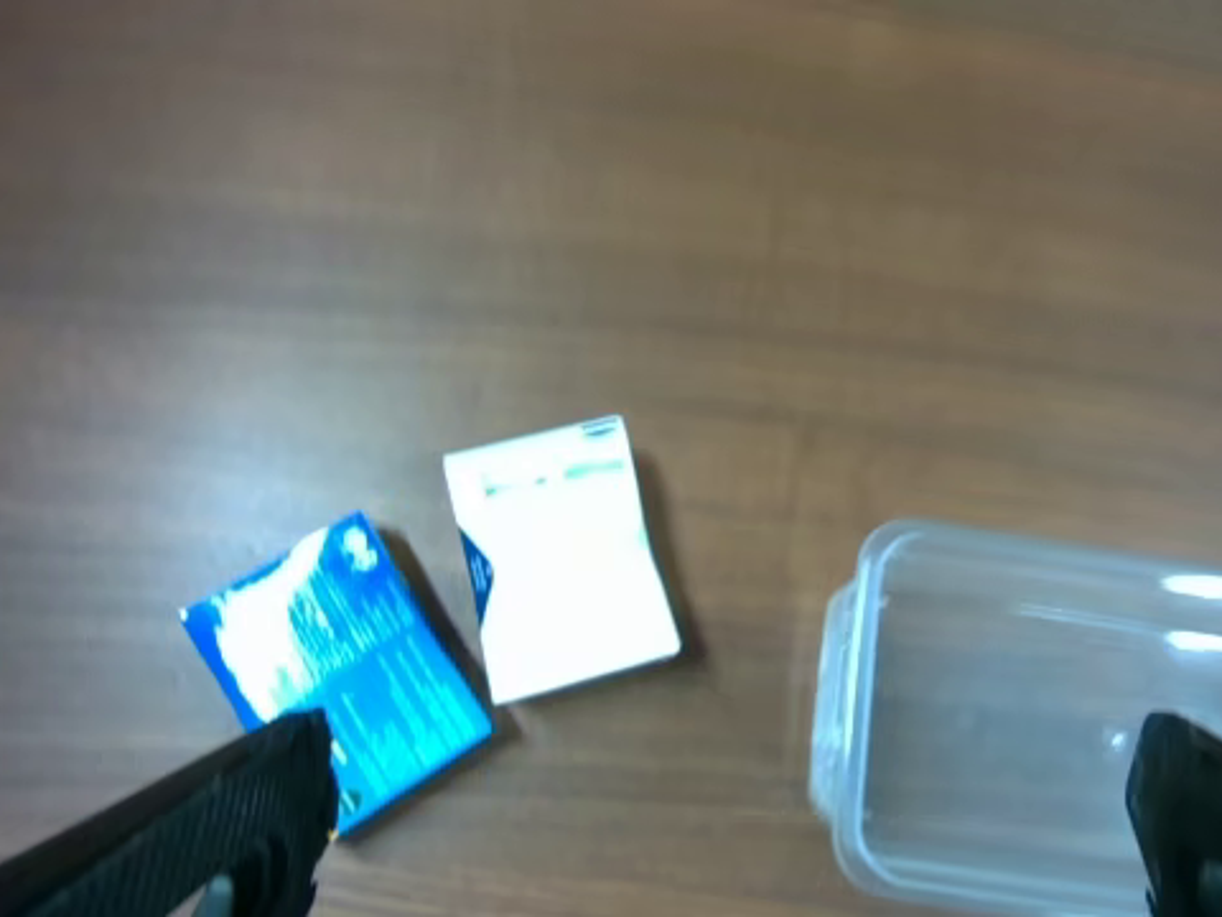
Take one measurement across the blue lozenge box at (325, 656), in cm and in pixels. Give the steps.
Real size ≈ 11.1 cm
Endpoints: (269, 563), (408, 791)
Apparent size = √((408 − 269)² + (791 − 563)²) = 267 px
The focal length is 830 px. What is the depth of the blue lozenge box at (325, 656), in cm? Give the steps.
Depth = focal length × real size ÷ apparent size = 830 × 11.1 ÷ 267 = 34.5 cm
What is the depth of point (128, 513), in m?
0.372
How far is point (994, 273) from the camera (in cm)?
47.0
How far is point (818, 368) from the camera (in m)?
0.437
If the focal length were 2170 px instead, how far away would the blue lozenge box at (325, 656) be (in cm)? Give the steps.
Depth = focal length × real size ÷ apparent size = 2170 × 11.1 ÷ 267 = 90.2 cm
